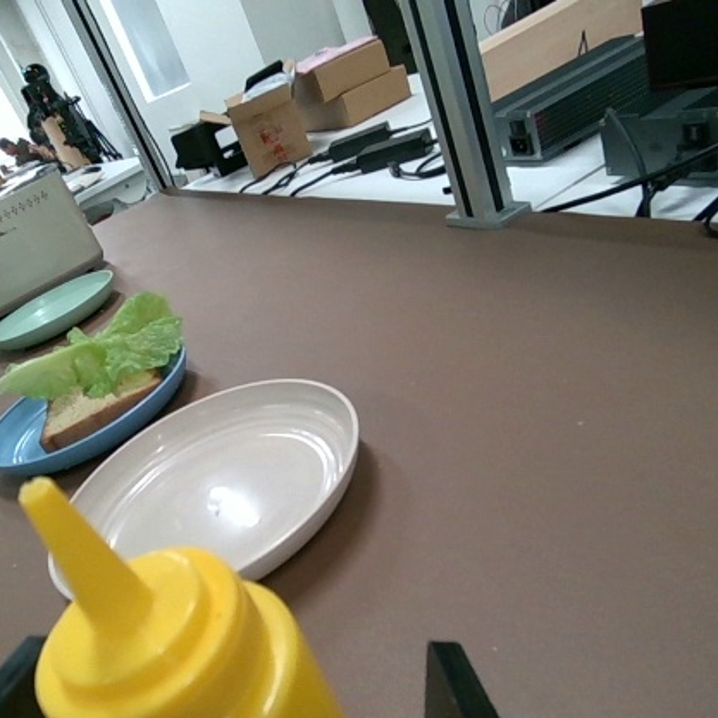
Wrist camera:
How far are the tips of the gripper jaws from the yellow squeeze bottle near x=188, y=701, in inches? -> The gap is 2.3 inches.
